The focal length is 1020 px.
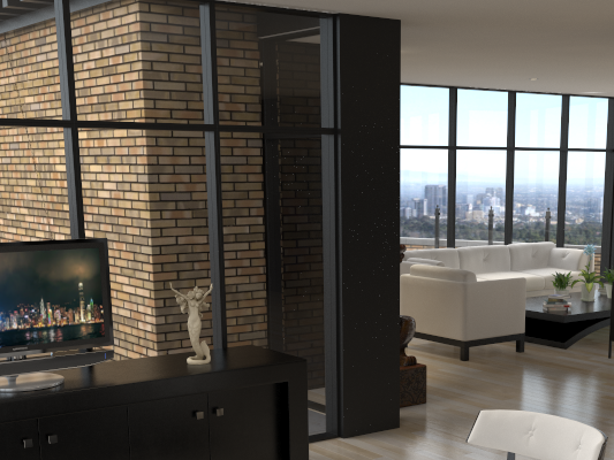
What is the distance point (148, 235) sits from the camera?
19.9 feet

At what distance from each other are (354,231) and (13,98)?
7.36 feet

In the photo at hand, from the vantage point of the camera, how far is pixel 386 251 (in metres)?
6.92

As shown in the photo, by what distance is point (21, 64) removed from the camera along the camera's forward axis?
18.6 feet

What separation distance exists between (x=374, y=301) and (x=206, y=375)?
5.87 feet

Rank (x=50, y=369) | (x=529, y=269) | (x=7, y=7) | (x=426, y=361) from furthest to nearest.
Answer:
(x=529, y=269)
(x=426, y=361)
(x=7, y=7)
(x=50, y=369)

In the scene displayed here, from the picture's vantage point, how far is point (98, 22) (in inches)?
232

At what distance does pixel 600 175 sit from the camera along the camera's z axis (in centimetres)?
1409

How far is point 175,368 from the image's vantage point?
18.2ft

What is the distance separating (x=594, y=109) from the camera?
45.7ft

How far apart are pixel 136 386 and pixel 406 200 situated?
738 centimetres

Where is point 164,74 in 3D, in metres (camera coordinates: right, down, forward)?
(-0.80, -0.86, 6.11)

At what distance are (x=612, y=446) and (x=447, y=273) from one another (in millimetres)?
3534

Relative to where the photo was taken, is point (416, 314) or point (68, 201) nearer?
point (68, 201)

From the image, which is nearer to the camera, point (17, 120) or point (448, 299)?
point (17, 120)

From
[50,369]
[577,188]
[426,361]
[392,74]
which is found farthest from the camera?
[577,188]

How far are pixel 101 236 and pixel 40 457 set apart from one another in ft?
4.61

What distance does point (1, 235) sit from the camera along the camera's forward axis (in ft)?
18.4

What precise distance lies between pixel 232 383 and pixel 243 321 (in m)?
0.97

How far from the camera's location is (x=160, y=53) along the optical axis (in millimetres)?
6097

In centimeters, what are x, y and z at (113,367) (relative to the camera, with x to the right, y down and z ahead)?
(-105, 75, 561)

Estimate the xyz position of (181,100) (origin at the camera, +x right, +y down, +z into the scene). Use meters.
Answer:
(-0.71, -0.73, 6.17)

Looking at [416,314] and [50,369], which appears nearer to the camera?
[50,369]
